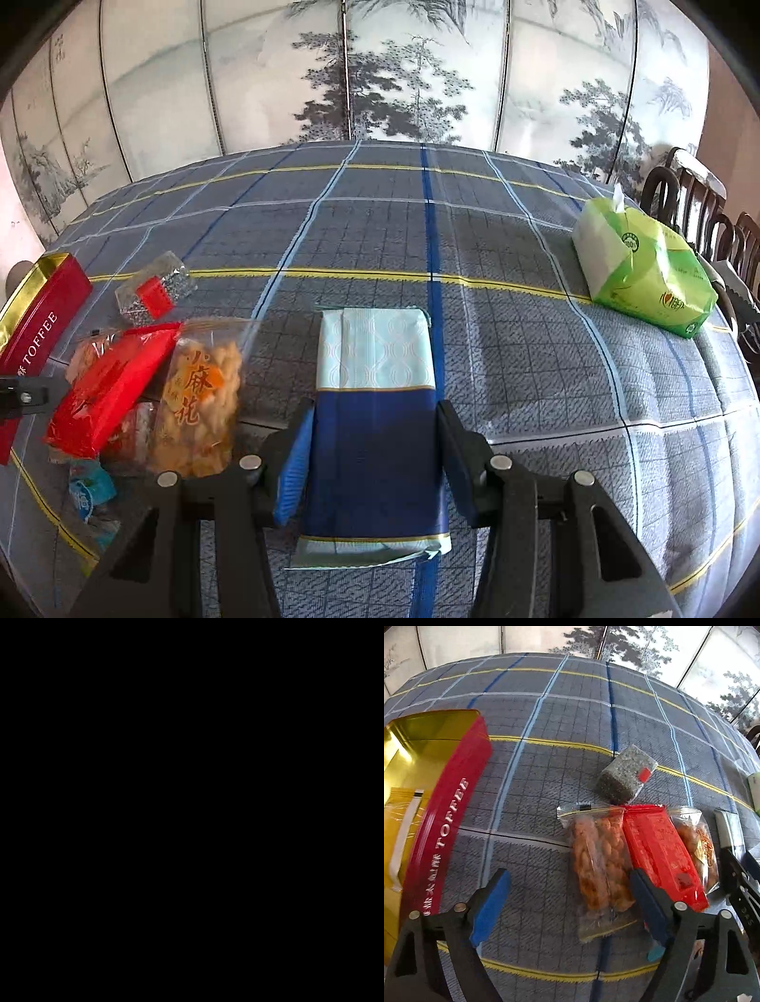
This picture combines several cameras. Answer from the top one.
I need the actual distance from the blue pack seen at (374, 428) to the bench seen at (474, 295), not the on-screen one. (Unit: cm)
11.1 centimetres
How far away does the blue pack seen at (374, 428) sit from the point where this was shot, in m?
0.105 metres
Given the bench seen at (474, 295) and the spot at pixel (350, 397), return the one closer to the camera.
the spot at pixel (350, 397)
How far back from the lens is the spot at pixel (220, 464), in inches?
3.8 inches
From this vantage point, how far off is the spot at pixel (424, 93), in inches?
26.1 inches
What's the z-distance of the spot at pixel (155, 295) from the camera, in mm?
159 millimetres
